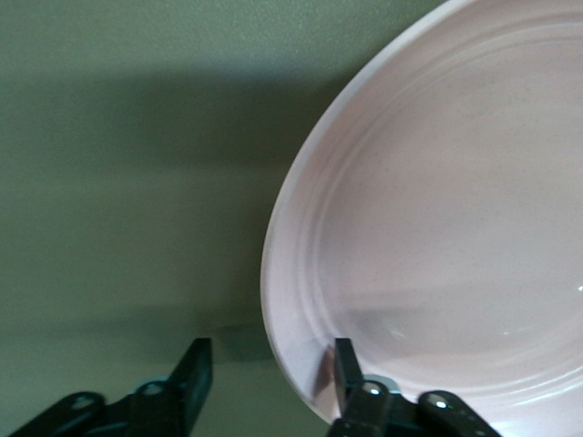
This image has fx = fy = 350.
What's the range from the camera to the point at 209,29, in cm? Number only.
10.6
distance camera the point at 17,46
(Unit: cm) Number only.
10.6
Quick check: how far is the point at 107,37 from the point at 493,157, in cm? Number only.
13.4
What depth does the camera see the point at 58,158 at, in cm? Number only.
12.0
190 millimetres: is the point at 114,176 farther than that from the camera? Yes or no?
No.
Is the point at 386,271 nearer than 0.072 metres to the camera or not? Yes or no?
No.
